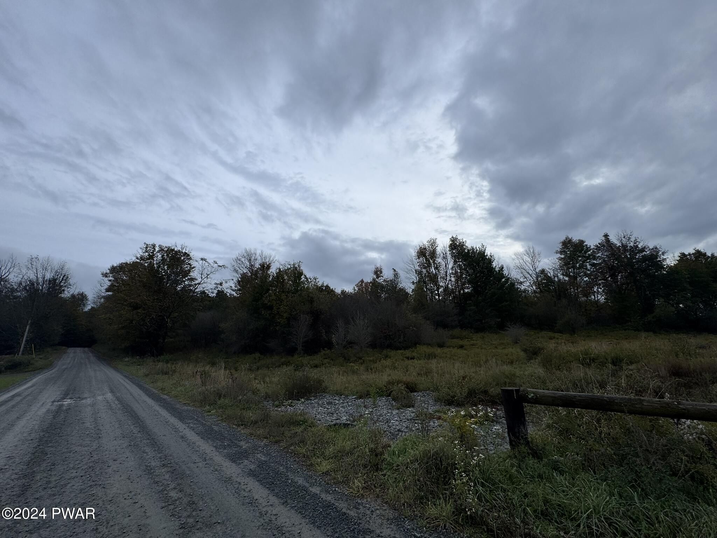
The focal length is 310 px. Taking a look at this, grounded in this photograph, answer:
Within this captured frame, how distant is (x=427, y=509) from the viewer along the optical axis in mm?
3363

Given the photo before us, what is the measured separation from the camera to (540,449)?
414 centimetres

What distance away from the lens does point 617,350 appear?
1307 cm

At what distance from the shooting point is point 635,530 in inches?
109

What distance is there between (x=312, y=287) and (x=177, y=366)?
13.4 m

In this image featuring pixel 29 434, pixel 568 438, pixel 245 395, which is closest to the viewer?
pixel 568 438

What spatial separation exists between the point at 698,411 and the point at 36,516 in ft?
23.3

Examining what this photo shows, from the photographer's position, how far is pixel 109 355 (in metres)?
41.1

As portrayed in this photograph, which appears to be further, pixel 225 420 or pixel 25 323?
pixel 25 323

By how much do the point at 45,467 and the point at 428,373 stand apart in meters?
12.4

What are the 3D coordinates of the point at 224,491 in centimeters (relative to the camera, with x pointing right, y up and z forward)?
(-167, -278, 392)

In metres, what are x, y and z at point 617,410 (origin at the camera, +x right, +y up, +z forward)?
(2.96, -1.62, 3.60)

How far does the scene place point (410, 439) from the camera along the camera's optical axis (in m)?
4.86

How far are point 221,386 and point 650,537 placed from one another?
1064 centimetres

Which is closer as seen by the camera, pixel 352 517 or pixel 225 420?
pixel 352 517

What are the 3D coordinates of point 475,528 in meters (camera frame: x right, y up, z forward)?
(1.14, -2.54, 3.08)

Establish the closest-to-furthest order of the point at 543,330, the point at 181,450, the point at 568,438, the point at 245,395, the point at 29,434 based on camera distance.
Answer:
the point at 568,438 < the point at 181,450 < the point at 29,434 < the point at 245,395 < the point at 543,330

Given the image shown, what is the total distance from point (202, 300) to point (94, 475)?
34.2 m

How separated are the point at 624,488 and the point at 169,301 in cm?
3689

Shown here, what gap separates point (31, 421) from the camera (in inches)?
300

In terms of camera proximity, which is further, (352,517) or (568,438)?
(568,438)

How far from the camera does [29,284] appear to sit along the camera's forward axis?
134ft

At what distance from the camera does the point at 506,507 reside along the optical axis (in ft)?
10.5
